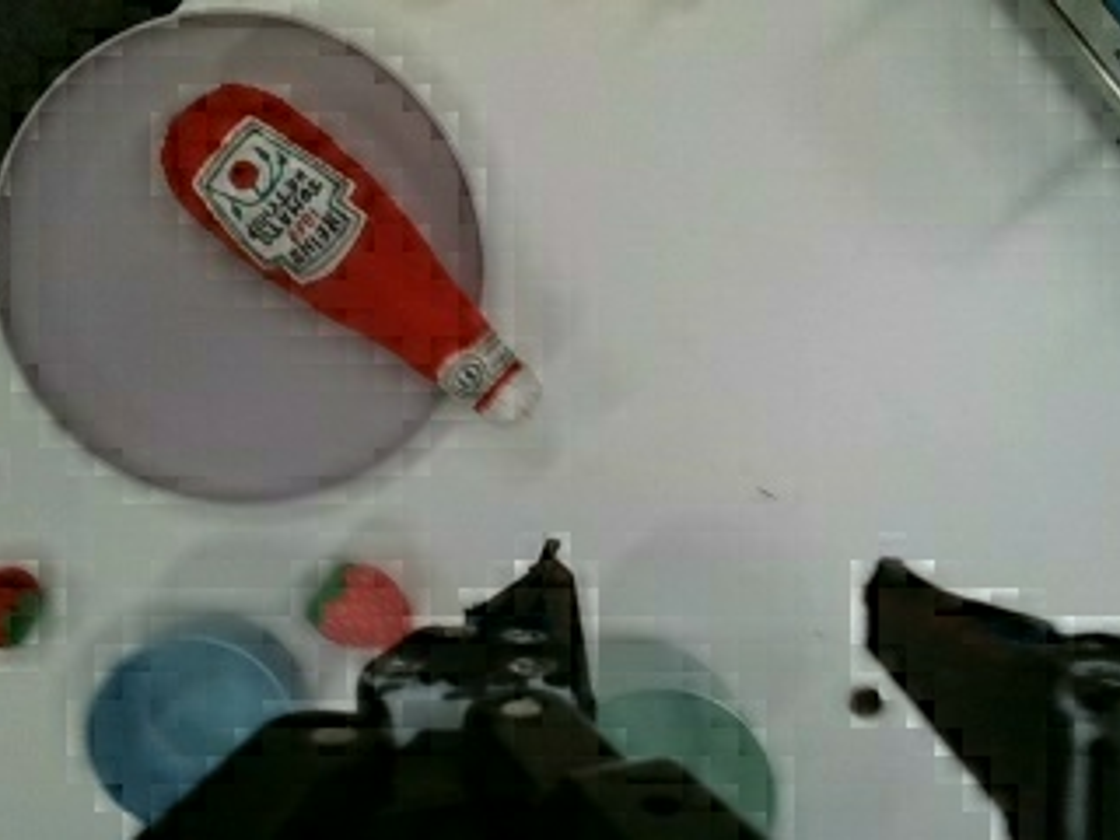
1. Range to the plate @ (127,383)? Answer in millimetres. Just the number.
544
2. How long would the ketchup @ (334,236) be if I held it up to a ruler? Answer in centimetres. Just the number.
21.6
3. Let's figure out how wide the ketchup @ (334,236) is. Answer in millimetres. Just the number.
62
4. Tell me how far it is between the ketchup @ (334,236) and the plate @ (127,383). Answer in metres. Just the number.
0.134
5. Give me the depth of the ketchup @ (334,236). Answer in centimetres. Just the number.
50.7
